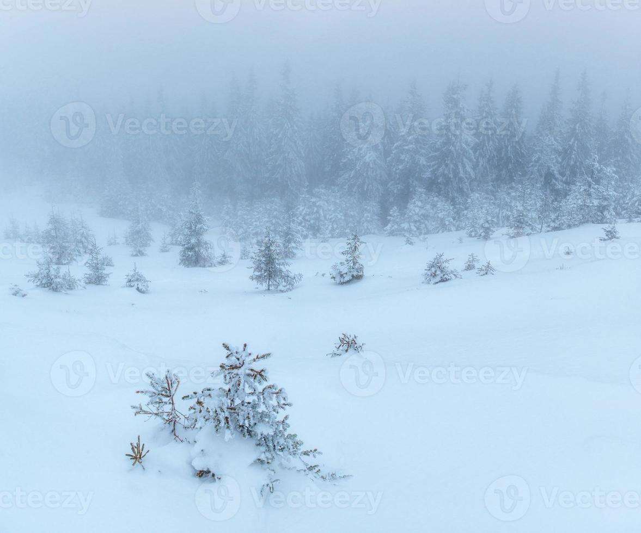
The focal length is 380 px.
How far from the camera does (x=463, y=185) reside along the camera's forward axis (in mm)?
33531

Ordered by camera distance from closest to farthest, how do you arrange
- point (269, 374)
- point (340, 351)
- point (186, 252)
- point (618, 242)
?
point (269, 374) < point (340, 351) < point (618, 242) < point (186, 252)

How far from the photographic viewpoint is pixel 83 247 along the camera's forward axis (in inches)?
1095

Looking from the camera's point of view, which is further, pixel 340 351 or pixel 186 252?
pixel 186 252

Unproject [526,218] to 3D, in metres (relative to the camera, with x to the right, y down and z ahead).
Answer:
(13.50, -3.13, 24.81)

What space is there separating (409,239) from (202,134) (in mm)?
29734

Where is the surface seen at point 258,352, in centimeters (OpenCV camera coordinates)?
(-162, 225, 994)

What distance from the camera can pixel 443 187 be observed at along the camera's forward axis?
33.9m

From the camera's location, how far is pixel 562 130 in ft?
118

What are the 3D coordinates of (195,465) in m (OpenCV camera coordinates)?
(-1.22, 1.93, 3.68)

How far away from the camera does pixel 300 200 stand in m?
36.3

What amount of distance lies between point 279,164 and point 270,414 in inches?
1436

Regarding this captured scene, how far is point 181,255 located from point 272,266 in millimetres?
10862

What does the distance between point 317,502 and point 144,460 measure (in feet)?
5.83

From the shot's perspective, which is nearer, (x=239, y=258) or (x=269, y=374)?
(x=269, y=374)

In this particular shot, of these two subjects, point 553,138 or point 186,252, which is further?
point 553,138

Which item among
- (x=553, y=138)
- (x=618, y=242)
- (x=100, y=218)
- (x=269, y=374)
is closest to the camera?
(x=269, y=374)

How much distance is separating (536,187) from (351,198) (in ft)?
51.4

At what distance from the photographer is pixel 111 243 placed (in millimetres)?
32531

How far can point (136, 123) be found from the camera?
4775 centimetres

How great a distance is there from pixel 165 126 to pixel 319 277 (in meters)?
38.8

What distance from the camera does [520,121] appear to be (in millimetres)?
35062

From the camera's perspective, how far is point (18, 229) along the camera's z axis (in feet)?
109
